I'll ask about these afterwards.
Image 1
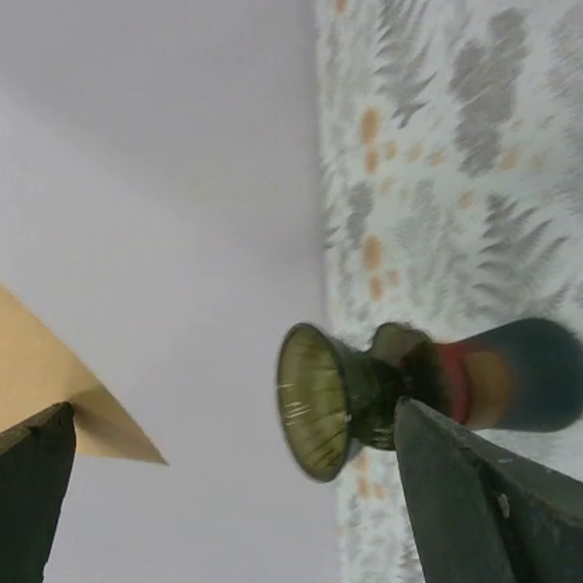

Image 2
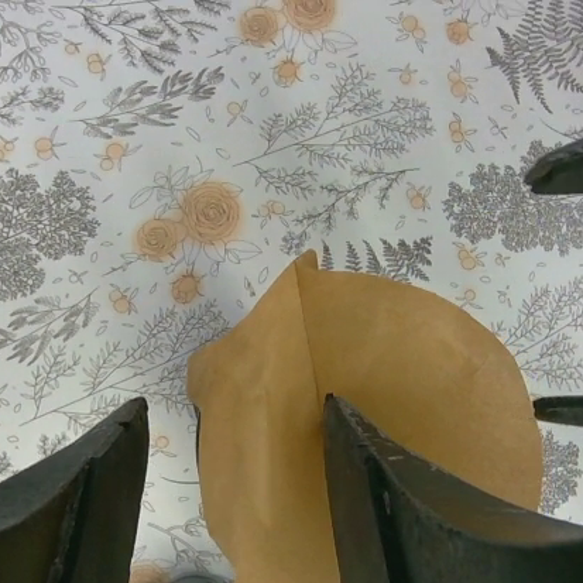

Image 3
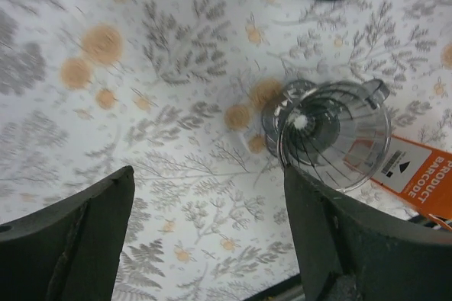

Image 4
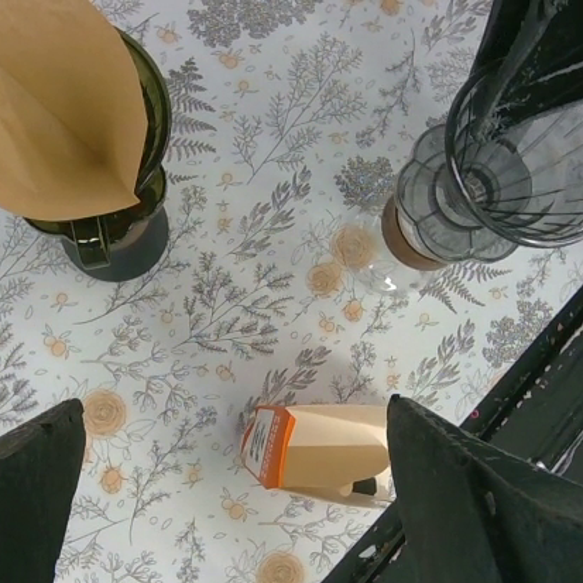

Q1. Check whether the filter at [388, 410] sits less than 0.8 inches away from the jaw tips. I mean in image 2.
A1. Nope.

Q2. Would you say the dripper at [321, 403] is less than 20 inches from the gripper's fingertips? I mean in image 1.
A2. Yep.

